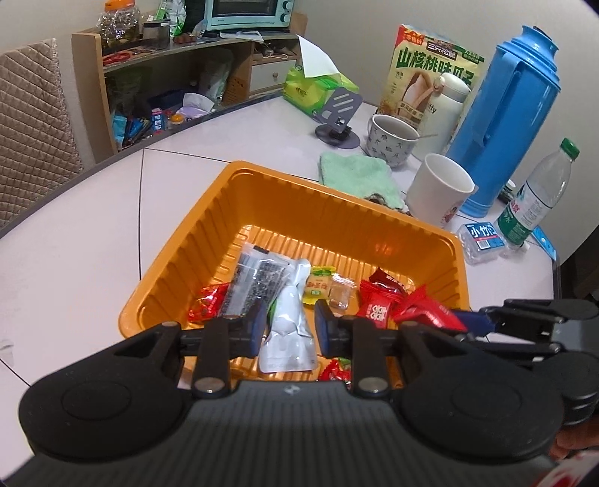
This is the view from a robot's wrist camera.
[INFO] the spot at pixel [146, 343] distance to camera: 80mm
[INFO] foreground pick, the spot at pixel [420, 241] vs the spot at pixel [138, 91]: The spot at pixel [420, 241]
[INFO] the spot at pixel [192, 210] distance to camera: 240mm
[INFO] camera-to-spot at pixel [195, 257] distance: 238mm
[INFO] the spot at pixel [237, 270] camera depth: 239mm
